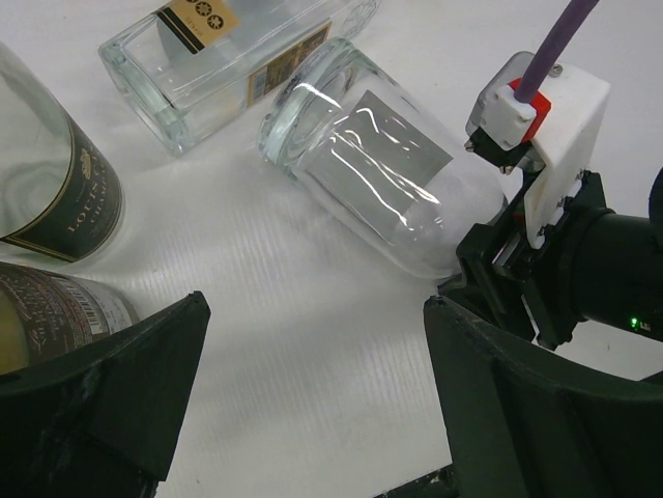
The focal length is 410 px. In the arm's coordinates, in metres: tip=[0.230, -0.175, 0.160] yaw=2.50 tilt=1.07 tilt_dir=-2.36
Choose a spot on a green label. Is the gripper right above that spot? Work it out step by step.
Green label: pixel (79, 220)
Going straight down, the gripper lands at: (273, 316)
Gap right in the picture ≈ -0.105 m
Gap up in the picture ≈ 0.044 m
Picture right, in the arm's axes = (cos(yaw), sin(yaw)) = (cos(2.50), sin(2.50)) = (-0.801, 0.598)
Picture up, in the arm's axes = (-sin(yaw), cos(yaw)) = (-0.598, -0.801)
Move = gap right × picture right + gap up × picture up = -0.105 × (-0.801, 0.598) + 0.044 × (-0.598, -0.801) = (0.058, -0.098) m
New position = tip + move = (0.230, -0.175) + (0.058, -0.098) = (0.288, -0.273) m
Distance to move = √(0.058² + (-0.098)²) = 0.114 m
Lined up (within 0.02 m)? 0.114 ≥ 0.02, so no
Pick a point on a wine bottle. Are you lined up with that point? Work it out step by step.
Wine bottle: pixel (60, 192)
Going straight down, the gripper lands at: (273, 316)
Gap right in the picture ≈ -0.102 m
Gap up in the picture ≈ 0.048 m
Picture right, in the arm's axes = (cos(yaw), sin(yaw)) = (cos(2.50), sin(2.50)) = (-0.801, 0.598)
Picture up, in the arm's axes = (-sin(yaw), cos(yaw)) = (-0.598, -0.801)
Move = gap right × picture right + gap up × picture up = -0.102 × (-0.801, 0.598) + 0.048 × (-0.598, -0.801) = (0.053, -0.099) m
New position = tip + move = (0.230, -0.175) + (0.053, -0.099) = (0.283, -0.274) m
Distance to move = √(0.053² + (-0.099)²) = 0.112 m
Lined up (within 0.02 m)? 0.112 ≥ 0.02, so no
